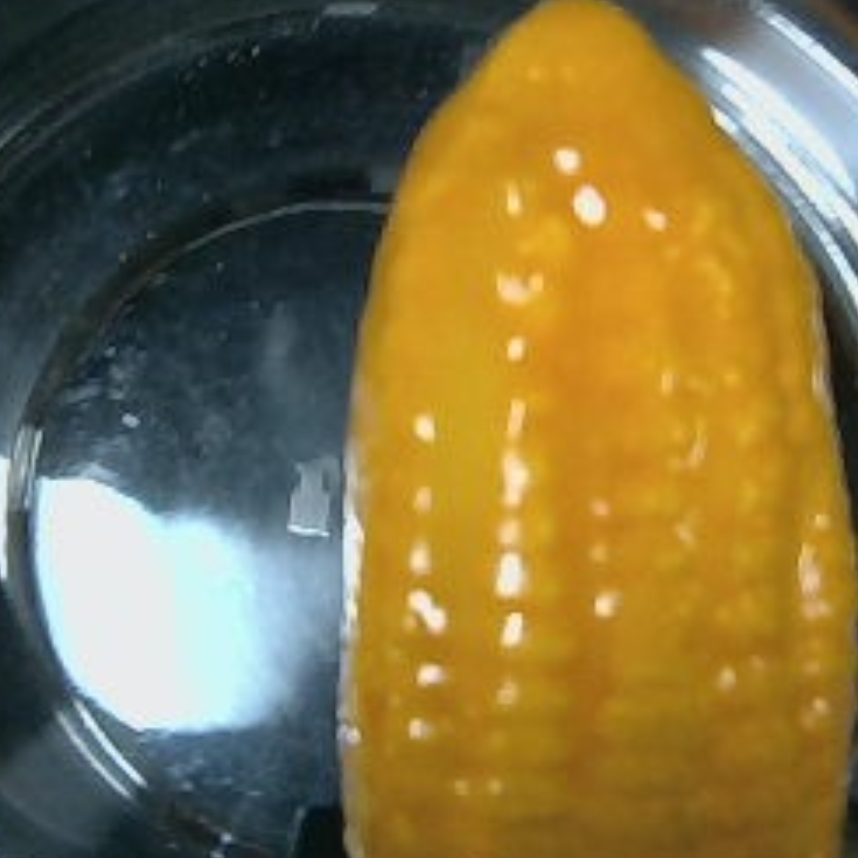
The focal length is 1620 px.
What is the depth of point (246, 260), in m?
0.30
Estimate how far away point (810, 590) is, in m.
0.14
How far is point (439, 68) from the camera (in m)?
0.27
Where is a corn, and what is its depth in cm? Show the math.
Position in the image: (600, 520)
Edges: (351, 576), (856, 576)
Span in pixels = 856 - 351 = 505 px
Physical span ≈ 4.5 cm
Depth = focal length * physical span / span in pixels = 1620 * 4.5 / 505 = 14.4 cm
